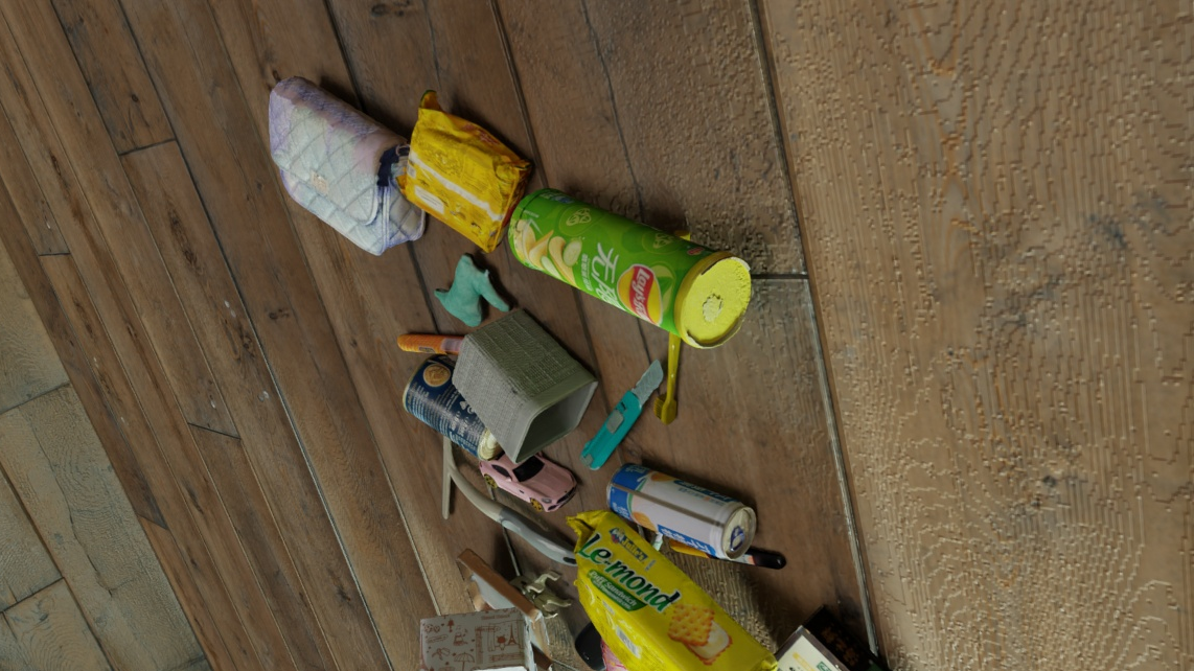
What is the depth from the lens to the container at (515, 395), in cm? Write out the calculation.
Edge pixels: (481, 325), (566, 435)
Actual size across the line of sight ≈ 13.7 cm
Size in pixels = sqrt((566 - 481)^2 + (435 - 325)^2) = 139 px
Focal length ≈ 960 px
Distance = focal length * actual size / size in pixels = 960 * 13.7 / 139 = 94.6 cm
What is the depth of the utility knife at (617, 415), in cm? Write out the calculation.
Edge pixels: (662, 364), (584, 465)
Actual size across the line of sight ≈ 12.0 cm
Size in pixels = sqrt((662 - 584)^2 + (465 - 364)^2) = 128 px
Distance = focal length * actual size / size in pixels = 960 * 12.0 / 128 = 90.0 cm
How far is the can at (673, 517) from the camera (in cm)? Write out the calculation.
Edge pixels: (609, 482), (753, 539)
Actual size across the line of sight ≈ 14.1 cm
Size in pixels = sqrt((753 - 609)^2 + (539 - 482)^2) = 155 px
Distance = focal length * actual size / size in pixels = 960 * 14.1 / 155 = 87.3 cm
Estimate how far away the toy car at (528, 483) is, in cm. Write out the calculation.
Edge pixels: (480, 461), (562, 506)
Actual size across the line of sight ≈ 10.1 cm
Size in pixels = sqrt((562 - 480)^2 + (506 - 461)^2) = 94 px
Distance = focal length * actual size / size in pixels = 960 * 10.1 / 94 = 103.1 cm
